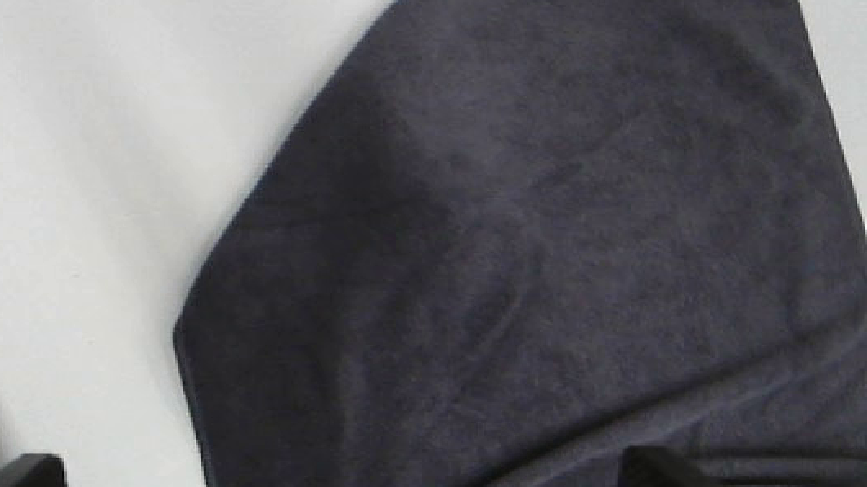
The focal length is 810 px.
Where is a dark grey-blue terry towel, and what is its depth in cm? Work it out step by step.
Position in the image: (552, 234)
Endpoints: (185, 379), (851, 187)
Size in pixels = √((851 − 185)² + (379 − 187)²) = 693 px
Actual size ≈ 33.9 cm
Depth = focal length × actual size / size in pixels = 810 × 33.9 / 693 = 39.6 cm
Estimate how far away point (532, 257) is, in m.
0.391
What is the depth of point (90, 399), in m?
0.375
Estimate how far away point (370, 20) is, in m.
0.395
